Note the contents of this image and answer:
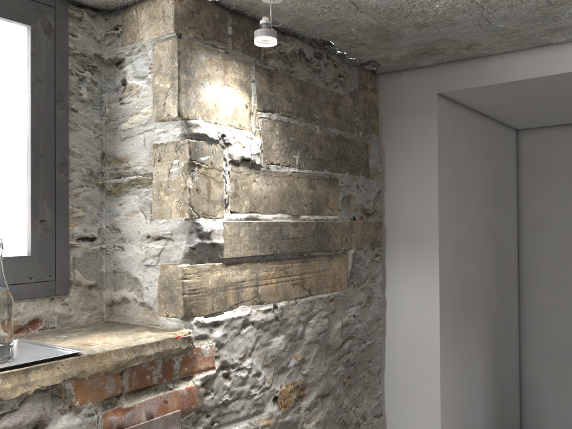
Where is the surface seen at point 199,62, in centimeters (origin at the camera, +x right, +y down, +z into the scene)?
(-28, -49, 190)

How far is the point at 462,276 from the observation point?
3.01 meters

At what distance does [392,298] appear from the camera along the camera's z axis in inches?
114

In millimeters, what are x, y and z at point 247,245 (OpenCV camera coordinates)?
(-133, 109, 2059)

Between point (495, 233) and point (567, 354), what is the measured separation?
3.13 ft

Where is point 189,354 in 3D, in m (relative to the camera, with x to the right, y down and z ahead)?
(-0.30, 0.43, 1.82)

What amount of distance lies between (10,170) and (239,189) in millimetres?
717

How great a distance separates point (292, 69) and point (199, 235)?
2.69 ft

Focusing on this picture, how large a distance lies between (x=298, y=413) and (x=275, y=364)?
26 centimetres

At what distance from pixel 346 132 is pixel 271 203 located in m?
0.64

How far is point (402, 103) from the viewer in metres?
2.88

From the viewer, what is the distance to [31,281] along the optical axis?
5.94ft

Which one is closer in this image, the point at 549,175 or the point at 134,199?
the point at 134,199

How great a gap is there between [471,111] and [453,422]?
1608 mm

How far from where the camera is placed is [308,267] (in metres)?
2.38

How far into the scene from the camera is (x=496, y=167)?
3501 millimetres

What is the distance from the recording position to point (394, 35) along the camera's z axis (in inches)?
92.6

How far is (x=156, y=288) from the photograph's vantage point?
1.90 m

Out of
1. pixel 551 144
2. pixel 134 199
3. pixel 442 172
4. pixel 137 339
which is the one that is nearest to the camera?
pixel 137 339

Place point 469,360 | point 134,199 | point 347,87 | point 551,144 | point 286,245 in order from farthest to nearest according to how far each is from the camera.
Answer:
point 551,144, point 469,360, point 347,87, point 286,245, point 134,199

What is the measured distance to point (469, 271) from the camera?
10.1 ft

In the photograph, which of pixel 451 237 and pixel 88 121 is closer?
pixel 88 121

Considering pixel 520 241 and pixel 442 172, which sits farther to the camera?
pixel 520 241
